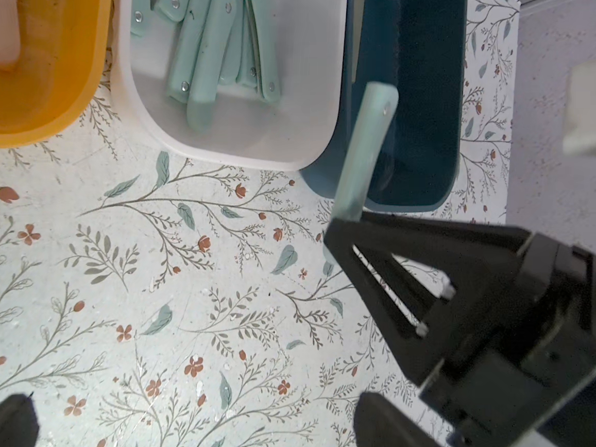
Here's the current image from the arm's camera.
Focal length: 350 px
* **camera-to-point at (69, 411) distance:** 203 mm
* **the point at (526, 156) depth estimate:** 685 mm
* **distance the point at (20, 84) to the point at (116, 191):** 83 mm
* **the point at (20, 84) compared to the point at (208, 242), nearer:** The point at (20, 84)
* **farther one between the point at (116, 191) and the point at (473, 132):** The point at (473, 132)
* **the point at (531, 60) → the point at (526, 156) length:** 142 mm
